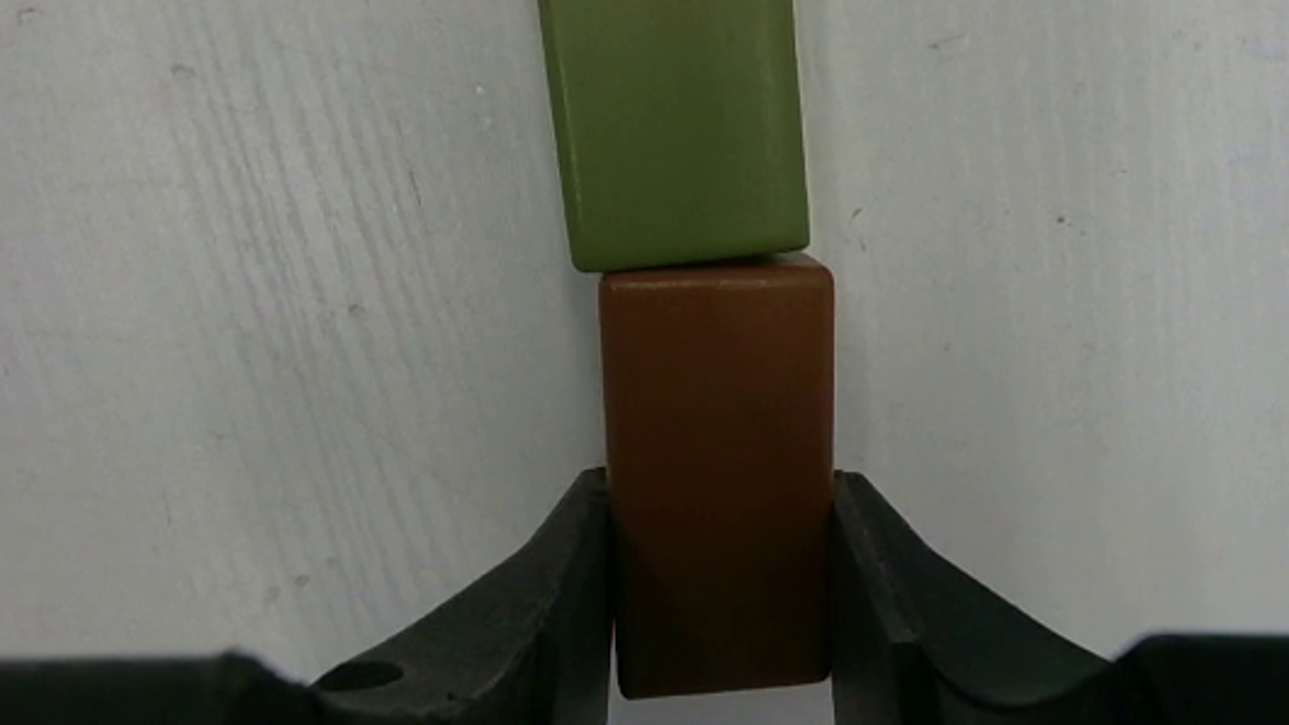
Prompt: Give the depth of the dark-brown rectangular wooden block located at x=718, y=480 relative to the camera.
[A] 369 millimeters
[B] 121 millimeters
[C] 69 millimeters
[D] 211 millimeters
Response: [B] 121 millimeters

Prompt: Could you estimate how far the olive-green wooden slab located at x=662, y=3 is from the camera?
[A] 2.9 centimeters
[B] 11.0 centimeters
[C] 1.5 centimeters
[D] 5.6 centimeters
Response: [B] 11.0 centimeters

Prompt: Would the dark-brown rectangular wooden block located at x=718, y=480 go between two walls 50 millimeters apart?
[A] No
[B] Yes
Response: [B] Yes

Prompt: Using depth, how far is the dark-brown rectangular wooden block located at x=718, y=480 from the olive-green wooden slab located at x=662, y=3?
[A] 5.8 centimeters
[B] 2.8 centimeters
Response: [A] 5.8 centimeters

